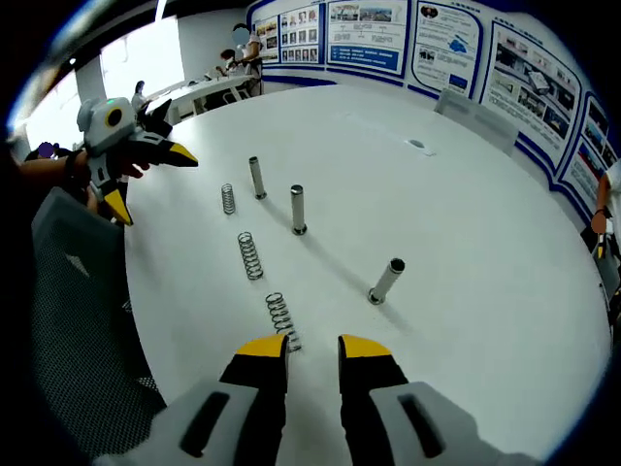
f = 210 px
what is distance of the spot at (224,147) to the camera 36.6 centimetres.
Which is closest to the camera between the spot at (397,293) and the spot at (256,161)? The spot at (397,293).
Report the depth value at the spot at (296,324). 16.3 centimetres.
How far is the spot at (450,321) from me, looking through this camera? 15.9 centimetres.
What's the camera depth reading for the spot at (261,250)? 21.0 centimetres.
Please give distance of the spot at (397,293) from the spot at (296,324). 9.9 centimetres.
Estimate depth: the spot at (258,317). 16.5 centimetres.
